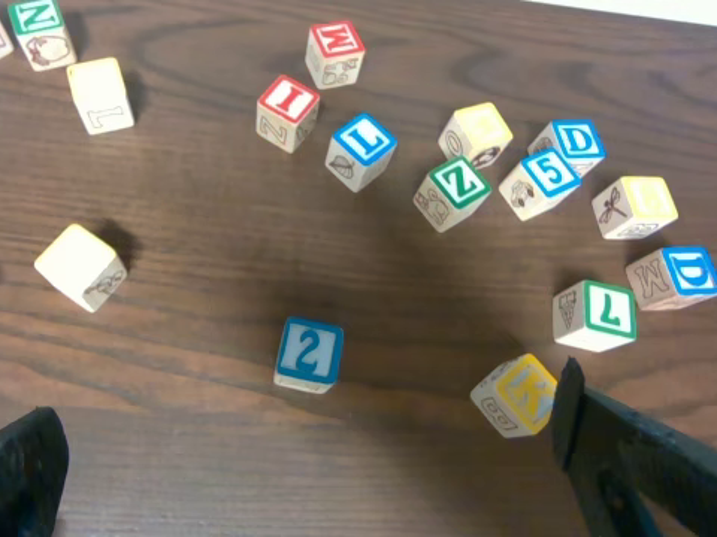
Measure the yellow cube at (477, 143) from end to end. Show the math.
True size ≈ 4.2 cm
Endpoints: (458, 111), (490, 163)
Size in pixels = √((490 − 458)² + (163 − 111)²) = 61 px
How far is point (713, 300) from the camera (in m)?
0.31
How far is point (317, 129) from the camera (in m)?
0.33
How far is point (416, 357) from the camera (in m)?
0.28
